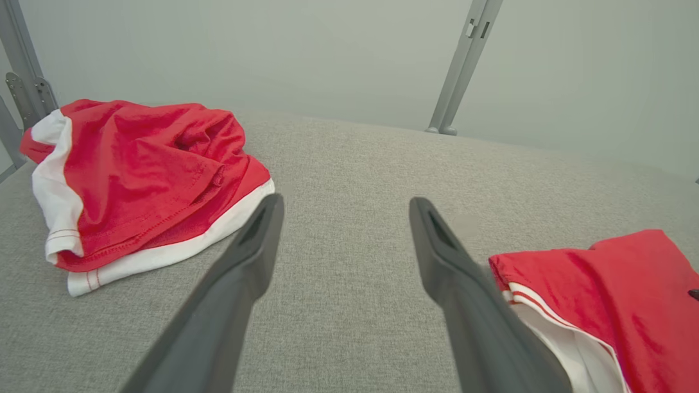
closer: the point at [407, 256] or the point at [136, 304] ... The point at [136, 304].
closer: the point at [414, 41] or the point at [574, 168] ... The point at [574, 168].
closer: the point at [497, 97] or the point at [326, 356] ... The point at [326, 356].
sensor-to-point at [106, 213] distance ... 22.3 centimetres.
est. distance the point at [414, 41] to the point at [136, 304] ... 69.4 centimetres.
